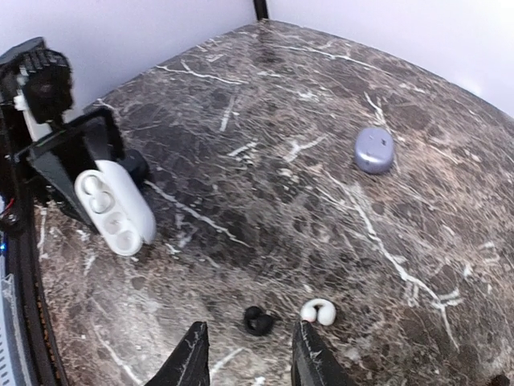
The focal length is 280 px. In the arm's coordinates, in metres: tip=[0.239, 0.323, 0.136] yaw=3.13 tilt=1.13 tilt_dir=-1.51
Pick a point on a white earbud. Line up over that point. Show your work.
White earbud: pixel (325, 313)
Where the gripper would land: (275, 359)
Error right in the image: about 0.042 m
Error up in the image: about 0.033 m
Image right, in the arm's axes = (cos(yaw), sin(yaw)) = (cos(3.13), sin(3.13)) = (-1.000, 0.012)
Image up, in the arm's axes = (-sin(yaw), cos(yaw)) = (-0.012, -1.000)
Move = error right * image right + error up * image up = 0.042 * (-1.000, 0.012) + 0.033 * (-0.012, -1.000) = (-0.042, -0.032) m
New position = tip + move = (0.239, 0.323) + (-0.042, -0.032) = (0.197, 0.291) m
Length of the move = sqrt((-0.042)^2 + (-0.032)^2) = 0.053 m
Lined up already (within 0.02 m)? 0.053 >= 0.02, so no
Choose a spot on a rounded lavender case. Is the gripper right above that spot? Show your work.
Rounded lavender case: pixel (373, 144)
Where the gripper would land: (275, 359)
Error right in the image: about 0.122 m
Error up in the image: about 0.200 m
Image right, in the arm's axes = (cos(yaw), sin(yaw)) = (cos(3.13), sin(3.13)) = (-1.000, 0.012)
Image up, in the arm's axes = (-sin(yaw), cos(yaw)) = (-0.012, -1.000)
Move = error right * image right + error up * image up = 0.122 * (-1.000, 0.012) + 0.200 * (-0.012, -1.000) = (-0.124, -0.199) m
New position = tip + move = (0.239, 0.323) + (-0.124, -0.199) = (0.115, 0.124) m
Length of the move = sqrt((-0.124)^2 + (-0.199)^2) = 0.234 m
Lined up (within 0.02 m)? 0.234 >= 0.02, so no
